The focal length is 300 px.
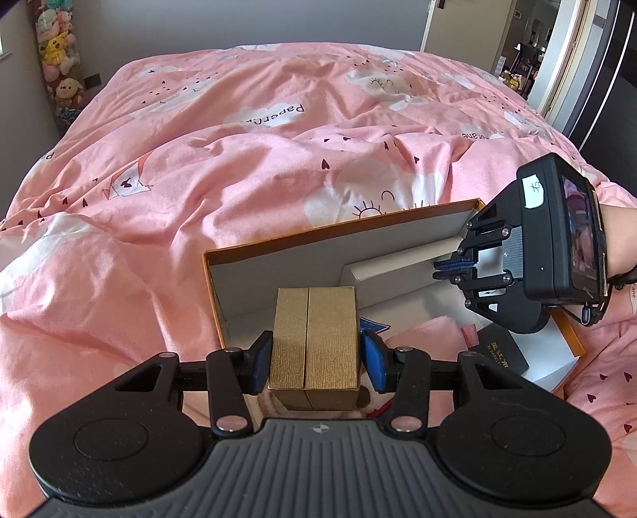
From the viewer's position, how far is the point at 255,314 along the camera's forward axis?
0.303 metres

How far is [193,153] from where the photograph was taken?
1.351 feet

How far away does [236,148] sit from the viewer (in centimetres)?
42.4

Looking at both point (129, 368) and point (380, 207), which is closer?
point (129, 368)

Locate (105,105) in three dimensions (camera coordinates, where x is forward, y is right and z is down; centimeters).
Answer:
(56.5, -58.7, -44.0)

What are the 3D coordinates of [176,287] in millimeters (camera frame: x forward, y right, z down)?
(271, -142, 21)

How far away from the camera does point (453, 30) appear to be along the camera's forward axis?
148.8 centimetres

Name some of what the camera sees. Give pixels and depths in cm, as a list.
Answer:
- orange-rimmed box [342, 235]: 25.5 cm

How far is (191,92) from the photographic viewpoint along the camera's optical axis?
1.771 feet

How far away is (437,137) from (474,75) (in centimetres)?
101.9

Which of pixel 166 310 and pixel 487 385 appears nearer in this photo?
pixel 487 385

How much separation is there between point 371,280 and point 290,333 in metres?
0.163

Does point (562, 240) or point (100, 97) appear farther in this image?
point (100, 97)

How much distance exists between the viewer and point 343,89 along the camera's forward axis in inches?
24.39

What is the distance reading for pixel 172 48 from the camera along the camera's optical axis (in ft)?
4.286

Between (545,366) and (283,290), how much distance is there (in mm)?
300

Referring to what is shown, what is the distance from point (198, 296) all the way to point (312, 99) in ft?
1.652

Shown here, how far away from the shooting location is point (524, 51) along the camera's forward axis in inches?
107.35
